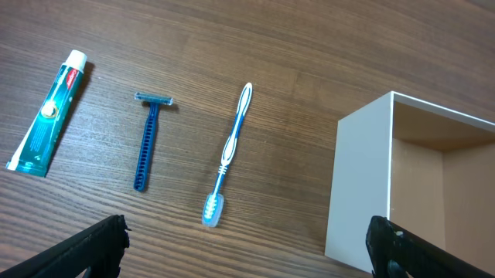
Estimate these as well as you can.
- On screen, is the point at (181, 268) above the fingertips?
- No.
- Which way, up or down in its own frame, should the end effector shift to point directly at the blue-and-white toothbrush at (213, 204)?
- Down.
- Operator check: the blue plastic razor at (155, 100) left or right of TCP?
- Left.
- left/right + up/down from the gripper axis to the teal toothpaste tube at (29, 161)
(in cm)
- Left by 22.7 cm; down by 6.2 cm.
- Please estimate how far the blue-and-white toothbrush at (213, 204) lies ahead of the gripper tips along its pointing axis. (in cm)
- 14.5 cm.
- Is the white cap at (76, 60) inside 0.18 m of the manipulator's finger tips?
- No.
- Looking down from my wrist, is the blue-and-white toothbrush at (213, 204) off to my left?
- Yes.
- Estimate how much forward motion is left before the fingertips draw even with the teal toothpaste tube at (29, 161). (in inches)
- 5.9 in.
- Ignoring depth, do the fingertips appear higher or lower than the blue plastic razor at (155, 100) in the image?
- Lower.
